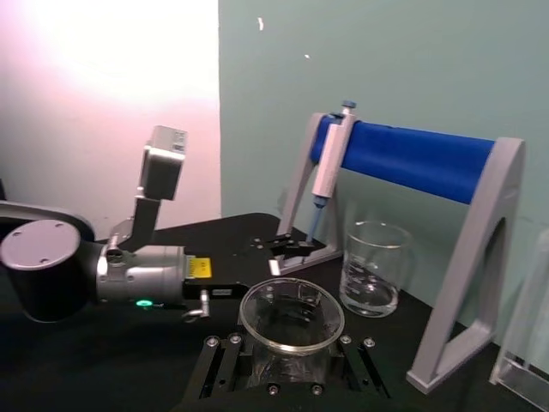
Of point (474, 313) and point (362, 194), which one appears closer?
point (474, 313)

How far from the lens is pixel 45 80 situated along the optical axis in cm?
80.4

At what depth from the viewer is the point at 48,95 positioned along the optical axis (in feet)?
2.675

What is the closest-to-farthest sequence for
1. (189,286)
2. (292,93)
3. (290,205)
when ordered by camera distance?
1. (189,286)
2. (290,205)
3. (292,93)

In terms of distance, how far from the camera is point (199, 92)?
984 millimetres

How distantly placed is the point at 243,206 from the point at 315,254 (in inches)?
16.35

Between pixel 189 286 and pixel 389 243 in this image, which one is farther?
pixel 389 243

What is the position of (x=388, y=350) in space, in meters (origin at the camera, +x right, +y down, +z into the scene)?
(0.146, 0.183, 0.425)

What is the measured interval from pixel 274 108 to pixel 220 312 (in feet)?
1.645

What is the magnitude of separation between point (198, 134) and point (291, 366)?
3.137ft

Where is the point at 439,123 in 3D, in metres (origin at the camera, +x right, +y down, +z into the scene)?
(0.232, -0.115, 0.466)

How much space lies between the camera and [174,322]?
45.3 cm

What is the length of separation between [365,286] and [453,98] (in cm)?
28.0

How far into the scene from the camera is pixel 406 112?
1.662ft

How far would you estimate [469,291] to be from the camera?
46.7 centimetres

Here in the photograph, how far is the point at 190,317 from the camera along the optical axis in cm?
31.5

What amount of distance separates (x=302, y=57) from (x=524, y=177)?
1.512ft

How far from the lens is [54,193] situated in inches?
35.29

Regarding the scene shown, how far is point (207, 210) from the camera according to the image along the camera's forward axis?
1127mm

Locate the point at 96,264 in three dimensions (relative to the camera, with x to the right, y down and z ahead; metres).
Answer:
(-0.156, 0.052, 0.299)

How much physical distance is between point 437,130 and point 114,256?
43.6cm

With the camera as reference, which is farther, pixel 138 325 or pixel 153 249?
pixel 138 325

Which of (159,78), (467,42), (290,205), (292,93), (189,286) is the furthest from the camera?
(159,78)
